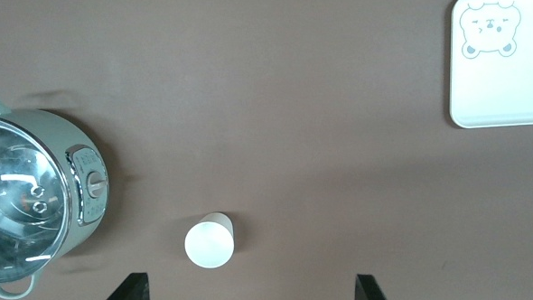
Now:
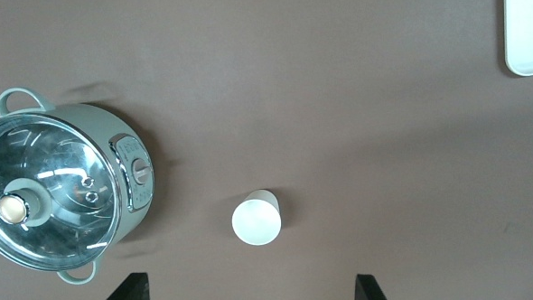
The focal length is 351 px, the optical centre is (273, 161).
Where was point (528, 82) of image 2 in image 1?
[468, 134]
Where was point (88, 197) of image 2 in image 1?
[35, 207]
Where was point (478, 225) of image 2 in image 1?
[419, 261]
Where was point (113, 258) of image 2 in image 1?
[54, 273]
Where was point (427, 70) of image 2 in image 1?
[382, 113]
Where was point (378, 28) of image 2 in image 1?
[340, 70]
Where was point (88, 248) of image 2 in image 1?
[27, 260]
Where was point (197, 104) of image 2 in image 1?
[161, 122]
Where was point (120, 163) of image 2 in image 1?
[75, 174]
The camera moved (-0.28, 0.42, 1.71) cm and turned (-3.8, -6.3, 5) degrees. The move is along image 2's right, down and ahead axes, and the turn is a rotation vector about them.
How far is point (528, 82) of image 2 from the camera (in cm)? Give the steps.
In image 1: (468, 134)
Lens distortion: small
With the camera's turn undone = (468, 134) rotated by (3.8, 6.3, -5) degrees = (520, 88)
Parallax in x = 520 − 528 = -8 px, too small to triangulate
Estimated depth ≈ 54.8 cm
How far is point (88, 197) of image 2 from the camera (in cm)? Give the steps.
In image 1: (35, 207)
Lens distortion: small
With the camera's turn undone = (35, 207) rotated by (3.8, 6.3, -5) degrees = (93, 199)
Parallax in x = 93 − 88 = 5 px, too small to triangulate
Estimated depth ≈ 54.2 cm
